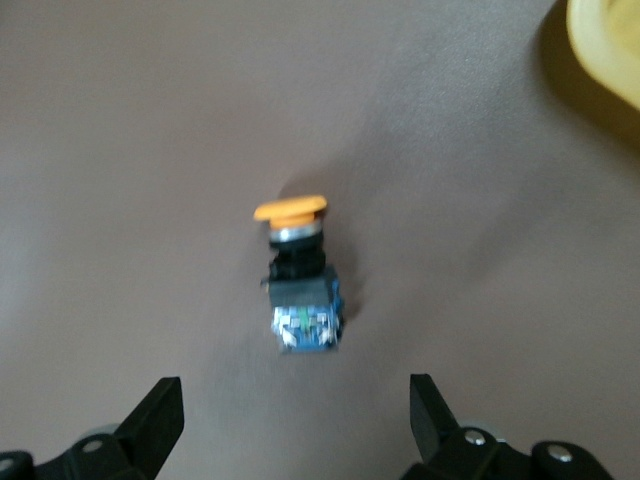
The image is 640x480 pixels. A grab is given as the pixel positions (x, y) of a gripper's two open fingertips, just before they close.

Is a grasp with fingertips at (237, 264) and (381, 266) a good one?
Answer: Yes

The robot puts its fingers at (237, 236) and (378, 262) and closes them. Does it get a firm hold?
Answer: Yes

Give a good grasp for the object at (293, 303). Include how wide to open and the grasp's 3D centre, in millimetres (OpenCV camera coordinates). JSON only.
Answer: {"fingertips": [[258, 275], [356, 265]], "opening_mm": 57, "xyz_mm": [-9, 16, 218]}

